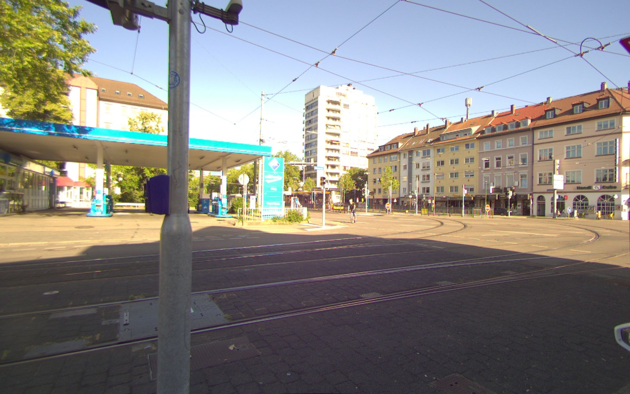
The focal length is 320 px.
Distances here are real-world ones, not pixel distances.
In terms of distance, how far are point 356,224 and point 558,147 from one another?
48882 millimetres

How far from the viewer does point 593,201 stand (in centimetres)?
5193

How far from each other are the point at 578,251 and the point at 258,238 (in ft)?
32.4

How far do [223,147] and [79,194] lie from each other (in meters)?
36.8

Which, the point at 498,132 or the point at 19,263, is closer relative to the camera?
the point at 19,263

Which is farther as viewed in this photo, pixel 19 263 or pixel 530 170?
pixel 530 170

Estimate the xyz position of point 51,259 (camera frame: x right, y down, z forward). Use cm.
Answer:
(-575, 125, 697)

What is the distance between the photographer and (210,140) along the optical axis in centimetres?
2204

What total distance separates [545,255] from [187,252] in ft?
30.5

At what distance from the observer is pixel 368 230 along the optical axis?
48.7 ft

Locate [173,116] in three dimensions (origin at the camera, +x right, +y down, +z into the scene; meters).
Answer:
(-0.68, -0.38, 1.54)

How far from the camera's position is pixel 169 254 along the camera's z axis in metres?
7.79

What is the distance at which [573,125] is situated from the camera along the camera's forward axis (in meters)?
49.9

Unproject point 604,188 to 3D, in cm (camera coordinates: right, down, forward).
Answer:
(4125, -147, 4635)

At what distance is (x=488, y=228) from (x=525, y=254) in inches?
342

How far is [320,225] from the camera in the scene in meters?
18.6

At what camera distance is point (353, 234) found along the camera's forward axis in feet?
42.7

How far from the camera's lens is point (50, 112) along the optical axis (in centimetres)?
5014

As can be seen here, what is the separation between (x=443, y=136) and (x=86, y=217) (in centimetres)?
6821

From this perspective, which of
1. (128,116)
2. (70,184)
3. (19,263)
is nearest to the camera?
(19,263)

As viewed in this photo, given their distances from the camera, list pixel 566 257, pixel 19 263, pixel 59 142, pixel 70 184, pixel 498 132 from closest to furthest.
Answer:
pixel 19 263
pixel 566 257
pixel 59 142
pixel 70 184
pixel 498 132

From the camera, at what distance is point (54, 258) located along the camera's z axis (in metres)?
7.09
